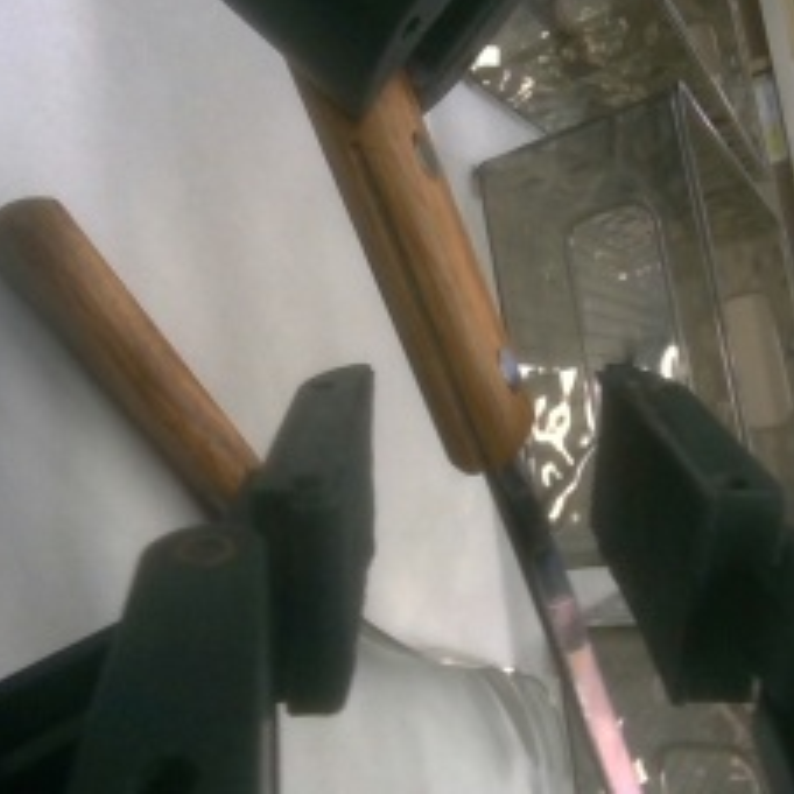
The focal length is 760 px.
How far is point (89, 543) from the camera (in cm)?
12.6
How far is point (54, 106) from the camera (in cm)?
13.7
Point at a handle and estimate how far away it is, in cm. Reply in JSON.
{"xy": [36, 246], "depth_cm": 11.1}
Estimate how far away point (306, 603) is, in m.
0.072
